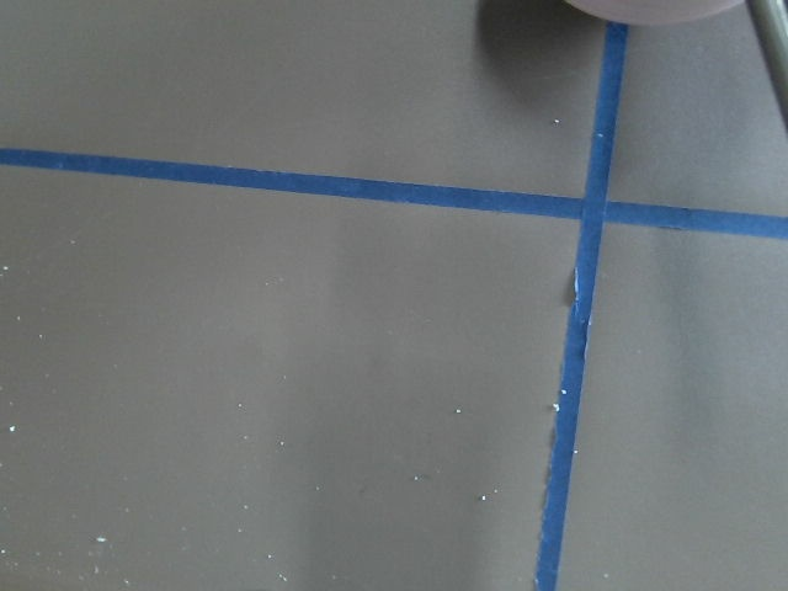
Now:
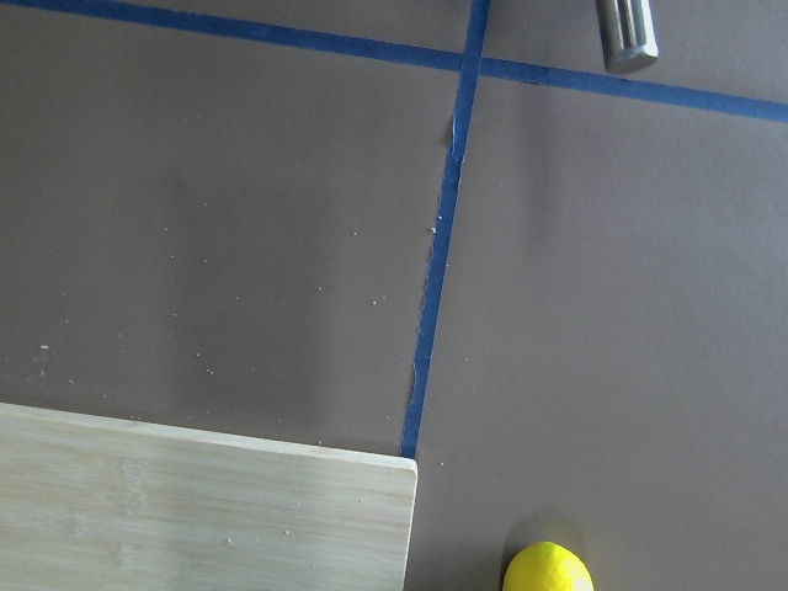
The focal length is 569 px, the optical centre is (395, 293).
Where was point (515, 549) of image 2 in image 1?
out of view
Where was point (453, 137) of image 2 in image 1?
[576, 294]
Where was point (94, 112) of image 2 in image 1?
[171, 278]
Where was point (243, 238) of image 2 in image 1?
[326, 415]
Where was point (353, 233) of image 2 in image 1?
[457, 410]
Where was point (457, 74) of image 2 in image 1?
[577, 222]
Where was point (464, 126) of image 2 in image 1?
[589, 281]
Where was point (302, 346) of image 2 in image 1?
[395, 550]
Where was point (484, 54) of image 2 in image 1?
[609, 198]
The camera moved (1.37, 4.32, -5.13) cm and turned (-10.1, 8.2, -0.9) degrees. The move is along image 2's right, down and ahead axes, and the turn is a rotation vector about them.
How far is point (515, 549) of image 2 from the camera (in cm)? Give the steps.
In image 1: out of view, so can't triangulate
Depth ≈ 36.2 cm
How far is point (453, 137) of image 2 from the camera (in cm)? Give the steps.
In image 1: (576, 294)
Lens distortion: small
Without the rotation = (576, 294) rotated by (10.1, -8.2, 0.9) degrees = (492, 196)
Shift in y = 196 - 137 = 59 px
Pixels from centre = 196 - 293 = -97 px
Depth = (focal length · move down - pixels from centre · move ahead) / shift = (569 · 4.32 - (-97) · (-5.13)) / 59 = (2458.08 - 497.61) / 59 = 1960.47 / 59 = 33.2 cm
